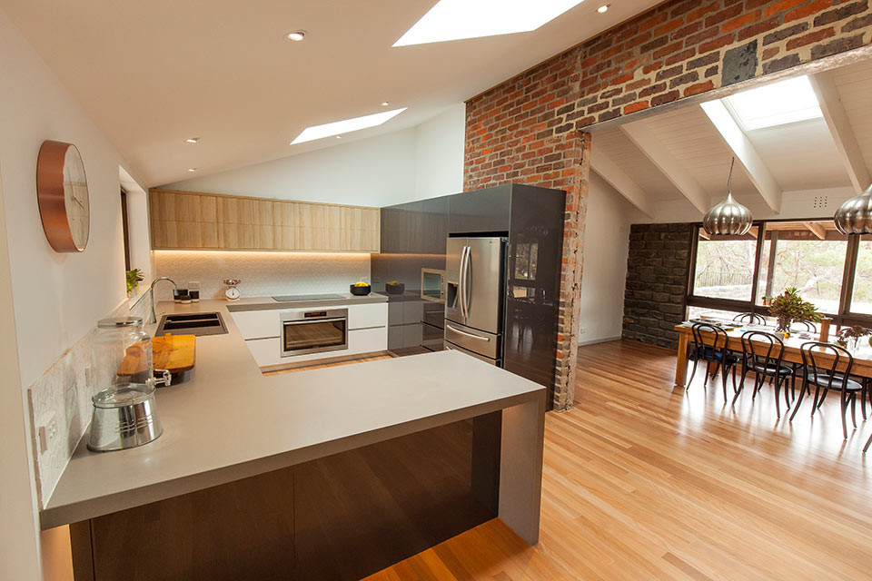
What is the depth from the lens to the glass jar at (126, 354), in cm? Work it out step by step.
Edges: (122, 316), (122, 384)
Real size parallel to the image plane ≈ 28.1 cm
Size in pixels = 384 - 316 = 68 px
Focal length ≈ 390 px
Depth = focal length * real size / size in pixels = 390 * 28.1 / 68 = 161.2 cm
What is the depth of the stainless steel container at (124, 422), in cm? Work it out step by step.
Edges: (88, 432), (162, 432)
Real size parallel to the image plane ≈ 24.7 cm
Size in pixels = 162 - 88 = 74 px
Depth = focal length * real size / size in pixels = 390 * 24.7 / 74 = 130.2 cm
